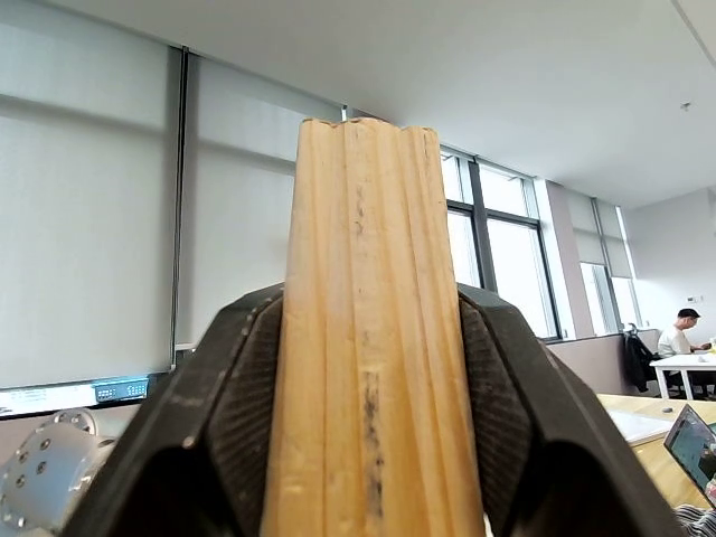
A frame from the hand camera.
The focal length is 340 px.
Camera-wise, the spot at column 356, row 216 or the spot at column 383, row 431, which is closer? Tell me briefly.
Answer:
That's the spot at column 383, row 431.
Depth estimate for the spot at column 341, row 323, please. [m] Tell me briefly.
Answer:
About 0.074m from the camera.
The spot at column 425, row 510: less than 0.025m from camera?
Answer:
No
